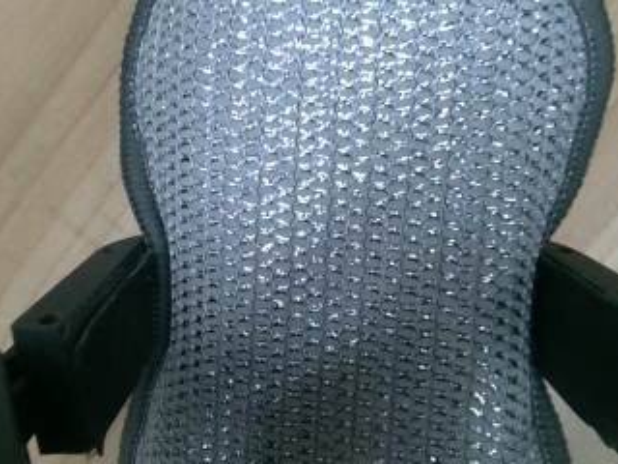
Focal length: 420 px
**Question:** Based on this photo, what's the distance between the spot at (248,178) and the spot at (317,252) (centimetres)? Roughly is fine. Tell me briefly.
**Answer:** Straight line: 2cm.

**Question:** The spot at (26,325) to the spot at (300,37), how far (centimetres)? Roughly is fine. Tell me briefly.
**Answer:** Straight line: 6cm.

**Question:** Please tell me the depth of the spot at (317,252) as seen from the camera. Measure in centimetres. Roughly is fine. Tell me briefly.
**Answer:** Depth: 8cm.

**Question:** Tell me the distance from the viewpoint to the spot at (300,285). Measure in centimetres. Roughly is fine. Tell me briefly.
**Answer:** Roughly 8cm.

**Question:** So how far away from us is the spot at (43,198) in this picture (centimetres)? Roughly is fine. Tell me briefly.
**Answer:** Close to 11cm.

